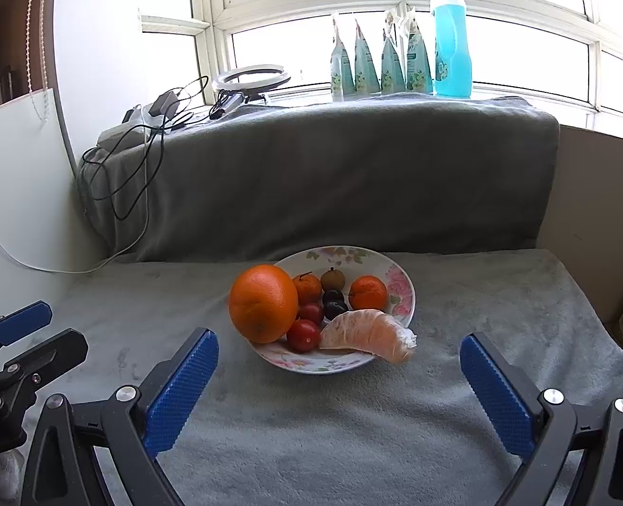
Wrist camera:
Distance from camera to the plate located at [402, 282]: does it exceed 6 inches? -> yes
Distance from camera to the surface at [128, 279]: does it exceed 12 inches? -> yes
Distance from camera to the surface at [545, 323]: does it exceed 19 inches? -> no
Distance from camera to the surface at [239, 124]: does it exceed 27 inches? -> no
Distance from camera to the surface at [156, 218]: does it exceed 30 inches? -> no
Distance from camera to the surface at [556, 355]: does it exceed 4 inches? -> yes
